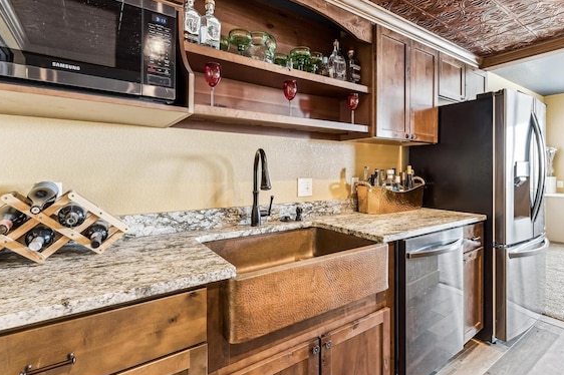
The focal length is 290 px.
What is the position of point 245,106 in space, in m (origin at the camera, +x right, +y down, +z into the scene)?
(-0.21, -0.47, 1.67)

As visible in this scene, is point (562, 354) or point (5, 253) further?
point (562, 354)

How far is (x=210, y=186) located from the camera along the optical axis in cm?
161

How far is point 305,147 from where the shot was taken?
1948mm

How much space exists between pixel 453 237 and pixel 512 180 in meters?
0.68

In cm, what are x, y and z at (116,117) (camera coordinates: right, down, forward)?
(-71, -30, 124)

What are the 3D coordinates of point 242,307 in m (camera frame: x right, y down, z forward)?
(-0.13, 0.38, 0.95)

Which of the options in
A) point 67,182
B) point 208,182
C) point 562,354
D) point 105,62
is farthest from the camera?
point 562,354

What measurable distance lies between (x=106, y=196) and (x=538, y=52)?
344 cm

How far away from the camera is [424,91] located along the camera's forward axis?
218cm

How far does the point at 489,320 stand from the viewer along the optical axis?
6.72 ft

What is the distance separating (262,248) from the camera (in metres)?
1.60

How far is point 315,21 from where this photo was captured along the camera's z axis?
1931mm

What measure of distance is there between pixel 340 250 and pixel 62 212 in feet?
4.21

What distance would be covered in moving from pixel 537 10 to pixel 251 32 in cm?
198

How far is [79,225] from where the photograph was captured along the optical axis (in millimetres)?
1030

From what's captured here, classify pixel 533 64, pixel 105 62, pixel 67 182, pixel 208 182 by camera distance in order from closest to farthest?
pixel 105 62 → pixel 67 182 → pixel 208 182 → pixel 533 64

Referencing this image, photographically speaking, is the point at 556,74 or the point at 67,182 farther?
the point at 556,74

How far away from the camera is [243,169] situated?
1.71 meters

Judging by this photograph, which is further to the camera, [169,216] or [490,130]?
[490,130]

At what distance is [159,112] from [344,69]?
1.25m

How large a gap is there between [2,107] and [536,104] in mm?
3125

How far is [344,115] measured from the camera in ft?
6.71
